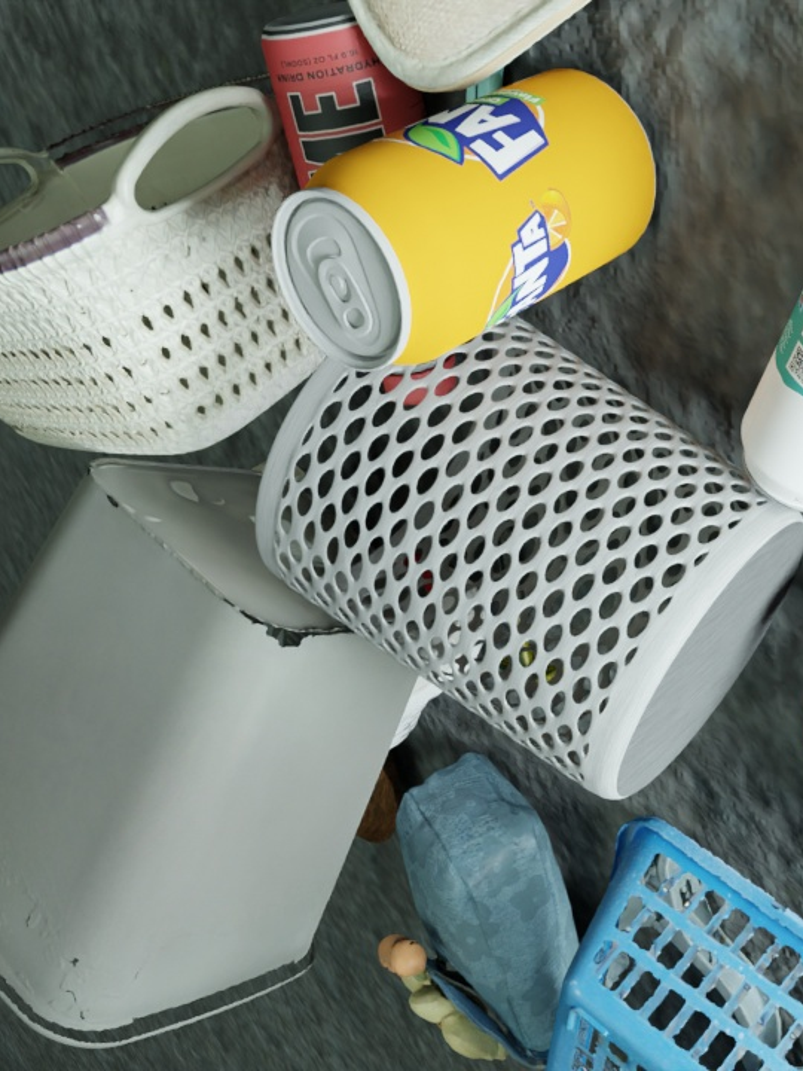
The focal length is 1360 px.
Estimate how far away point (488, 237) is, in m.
0.48
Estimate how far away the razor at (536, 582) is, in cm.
72.4
